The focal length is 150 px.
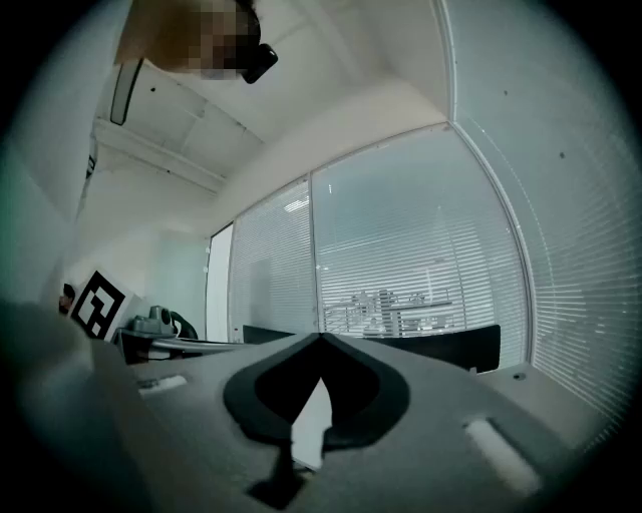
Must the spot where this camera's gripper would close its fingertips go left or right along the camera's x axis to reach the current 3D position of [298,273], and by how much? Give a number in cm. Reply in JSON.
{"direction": "left", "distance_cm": 16.6}

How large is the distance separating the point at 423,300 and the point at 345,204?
725 millimetres

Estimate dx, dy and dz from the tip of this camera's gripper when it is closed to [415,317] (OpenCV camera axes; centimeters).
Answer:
(45.7, 24.6, 53.0)

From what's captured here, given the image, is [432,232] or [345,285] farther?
[345,285]

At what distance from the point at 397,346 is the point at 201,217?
298.9 centimetres

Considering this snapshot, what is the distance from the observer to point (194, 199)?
2013 mm

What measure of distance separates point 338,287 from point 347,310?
5.68 inches

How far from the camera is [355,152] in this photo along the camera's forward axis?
0.999m

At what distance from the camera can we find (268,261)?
124.8 centimetres

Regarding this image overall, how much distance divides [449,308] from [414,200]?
22.91 inches

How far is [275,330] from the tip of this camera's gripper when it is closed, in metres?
1.149

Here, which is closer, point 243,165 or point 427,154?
point 427,154

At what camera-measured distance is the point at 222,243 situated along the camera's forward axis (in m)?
1.851

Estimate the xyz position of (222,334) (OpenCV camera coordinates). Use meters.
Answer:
(-1.191, 0.933, 1.477)

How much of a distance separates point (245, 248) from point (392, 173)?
1.469 metres

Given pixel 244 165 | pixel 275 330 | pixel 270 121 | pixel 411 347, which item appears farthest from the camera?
pixel 244 165

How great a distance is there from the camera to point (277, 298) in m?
1.113

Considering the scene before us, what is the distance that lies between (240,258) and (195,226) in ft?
4.433

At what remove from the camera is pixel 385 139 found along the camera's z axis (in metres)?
0.884

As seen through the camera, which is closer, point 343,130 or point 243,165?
point 343,130

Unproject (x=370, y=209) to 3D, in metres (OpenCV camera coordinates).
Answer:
(0.288, -0.276, 0.868)

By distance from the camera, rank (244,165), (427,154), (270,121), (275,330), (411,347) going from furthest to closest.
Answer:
1. (244,165)
2. (270,121)
3. (275,330)
4. (427,154)
5. (411,347)

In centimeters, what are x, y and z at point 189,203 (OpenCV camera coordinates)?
(-220.2, -85.2, 193.8)

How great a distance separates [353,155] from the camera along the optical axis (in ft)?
3.301

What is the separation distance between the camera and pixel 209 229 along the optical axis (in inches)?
84.75

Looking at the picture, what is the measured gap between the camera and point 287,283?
1092 mm

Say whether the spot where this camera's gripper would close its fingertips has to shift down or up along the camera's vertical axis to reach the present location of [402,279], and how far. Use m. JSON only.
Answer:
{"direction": "down", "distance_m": 0.066}
